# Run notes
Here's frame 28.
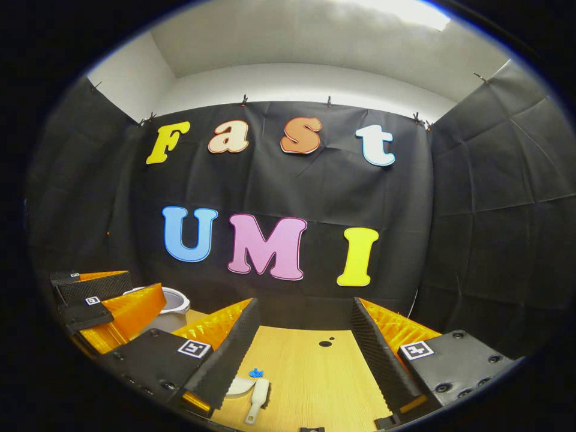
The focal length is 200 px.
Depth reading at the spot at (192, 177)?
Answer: 107.6 centimetres
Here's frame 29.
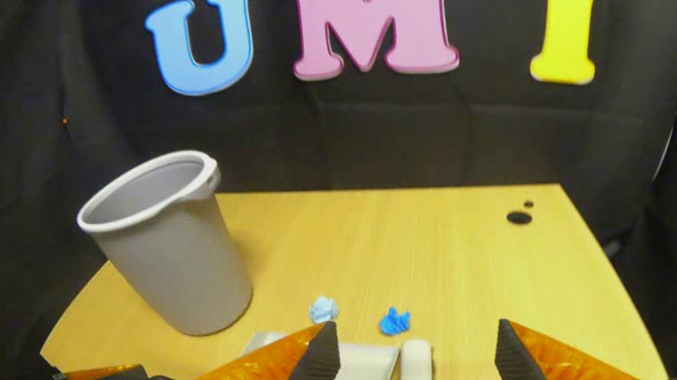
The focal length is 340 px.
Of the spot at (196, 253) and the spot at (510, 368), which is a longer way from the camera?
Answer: the spot at (196, 253)
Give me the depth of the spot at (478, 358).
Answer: 33.2 centimetres
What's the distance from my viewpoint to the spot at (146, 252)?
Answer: 33.1 centimetres
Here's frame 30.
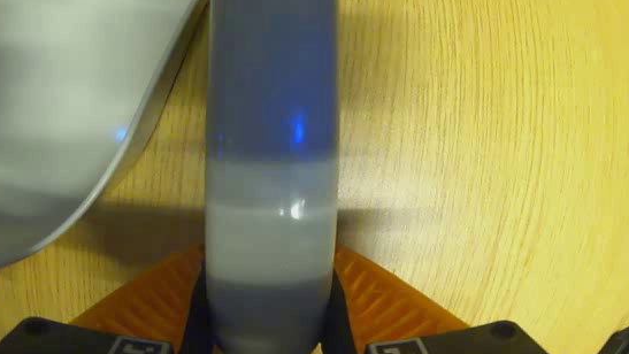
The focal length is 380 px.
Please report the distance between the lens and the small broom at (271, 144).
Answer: 9.5 centimetres
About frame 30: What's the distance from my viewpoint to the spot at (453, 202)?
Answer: 16.4 centimetres
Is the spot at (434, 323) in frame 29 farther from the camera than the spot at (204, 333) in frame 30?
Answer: yes
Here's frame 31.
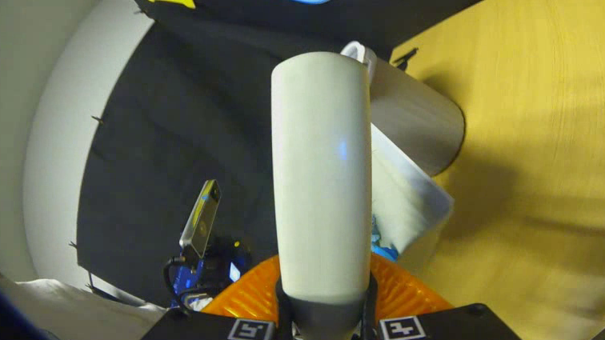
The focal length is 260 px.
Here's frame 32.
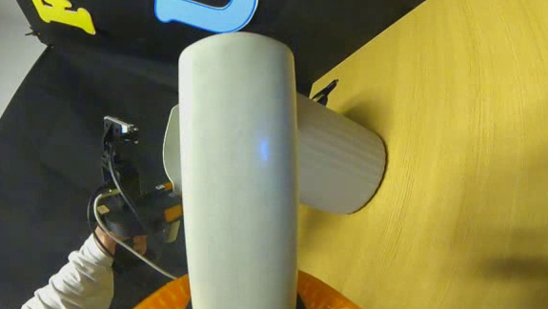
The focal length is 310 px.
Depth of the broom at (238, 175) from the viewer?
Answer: 9.0 centimetres
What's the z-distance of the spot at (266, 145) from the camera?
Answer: 9.2 centimetres
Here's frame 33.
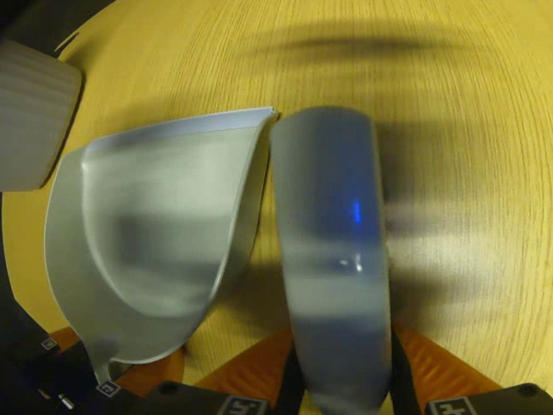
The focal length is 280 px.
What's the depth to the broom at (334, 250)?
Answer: 9.0 centimetres
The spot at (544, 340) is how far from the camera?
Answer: 8.9 centimetres
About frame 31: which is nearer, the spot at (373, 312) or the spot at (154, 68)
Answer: the spot at (373, 312)
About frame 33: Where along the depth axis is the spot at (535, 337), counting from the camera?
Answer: 9.2 centimetres
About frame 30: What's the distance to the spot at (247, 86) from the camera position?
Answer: 9.2 centimetres
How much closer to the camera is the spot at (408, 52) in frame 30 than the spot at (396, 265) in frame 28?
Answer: 77.2 centimetres
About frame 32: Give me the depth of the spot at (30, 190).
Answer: 120.9 centimetres
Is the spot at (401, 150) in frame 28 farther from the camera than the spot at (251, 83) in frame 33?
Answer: yes
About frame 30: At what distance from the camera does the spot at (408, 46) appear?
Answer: 14.9 centimetres
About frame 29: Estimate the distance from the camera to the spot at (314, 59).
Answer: 63.0 centimetres
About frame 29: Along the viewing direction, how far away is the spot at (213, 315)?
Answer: 40.8 centimetres
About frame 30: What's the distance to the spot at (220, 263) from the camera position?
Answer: 10.4 centimetres
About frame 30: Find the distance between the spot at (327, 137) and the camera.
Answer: 10.2 centimetres
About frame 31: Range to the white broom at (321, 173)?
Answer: 9.0 centimetres
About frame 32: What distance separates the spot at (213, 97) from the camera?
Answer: 8.9 centimetres
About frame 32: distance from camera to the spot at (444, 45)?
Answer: 44.6 centimetres
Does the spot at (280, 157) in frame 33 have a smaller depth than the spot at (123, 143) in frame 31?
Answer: yes
